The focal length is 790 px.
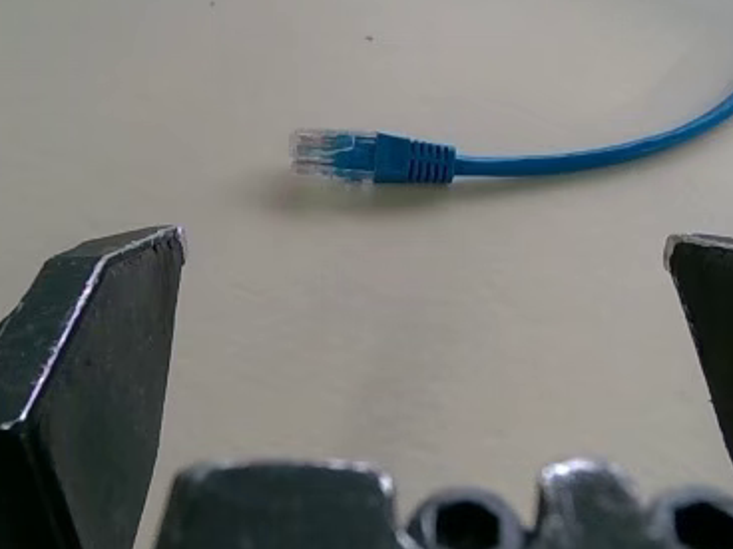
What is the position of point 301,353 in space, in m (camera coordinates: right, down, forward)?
(-0.013, 0.016, 0.163)

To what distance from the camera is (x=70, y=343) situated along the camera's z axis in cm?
6.6

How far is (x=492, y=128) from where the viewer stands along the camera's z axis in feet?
0.67

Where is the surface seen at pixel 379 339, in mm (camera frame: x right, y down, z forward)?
(3, 13, 166)

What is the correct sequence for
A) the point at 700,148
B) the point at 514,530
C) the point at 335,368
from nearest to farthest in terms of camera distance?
1. the point at 514,530
2. the point at 335,368
3. the point at 700,148

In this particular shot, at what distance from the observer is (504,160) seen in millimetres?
193

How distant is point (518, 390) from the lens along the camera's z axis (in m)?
0.16

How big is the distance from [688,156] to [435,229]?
0.232 feet

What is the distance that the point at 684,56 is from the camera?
0.733 feet

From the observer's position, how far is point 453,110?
0.683 feet

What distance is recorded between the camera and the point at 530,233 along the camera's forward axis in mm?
184

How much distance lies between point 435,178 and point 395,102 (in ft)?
0.10

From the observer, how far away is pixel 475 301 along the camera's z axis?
6.80 inches

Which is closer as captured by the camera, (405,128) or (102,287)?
(102,287)

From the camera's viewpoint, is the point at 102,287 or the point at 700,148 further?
the point at 700,148

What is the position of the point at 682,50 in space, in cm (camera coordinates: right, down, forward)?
(9.2, -6.5, 22.5)

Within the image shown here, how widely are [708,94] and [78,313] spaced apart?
19.5 centimetres

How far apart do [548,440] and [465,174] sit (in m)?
0.07

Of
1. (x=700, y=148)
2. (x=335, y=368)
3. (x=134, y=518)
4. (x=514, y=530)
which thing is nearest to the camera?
(x=514, y=530)

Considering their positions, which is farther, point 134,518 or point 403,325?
point 403,325

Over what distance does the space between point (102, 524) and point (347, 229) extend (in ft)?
0.39

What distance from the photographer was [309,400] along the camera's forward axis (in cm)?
15.6
